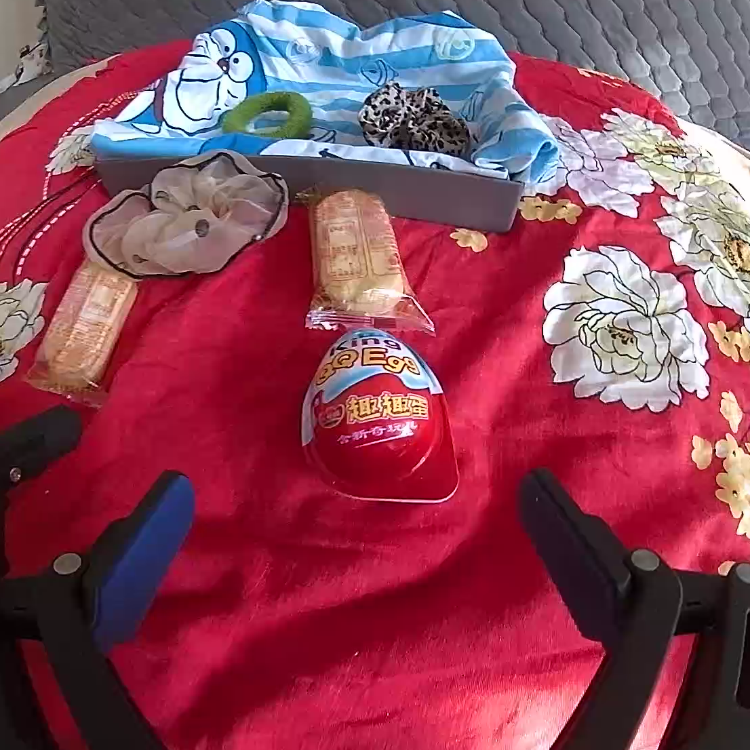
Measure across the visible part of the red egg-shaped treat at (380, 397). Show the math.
True size ≈ 6.0 cm
Edges: (380, 330), (380, 500)
Size in the image = 500 - 330 = 170 px
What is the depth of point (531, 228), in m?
0.228
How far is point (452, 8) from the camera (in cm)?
44.7
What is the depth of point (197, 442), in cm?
16.7
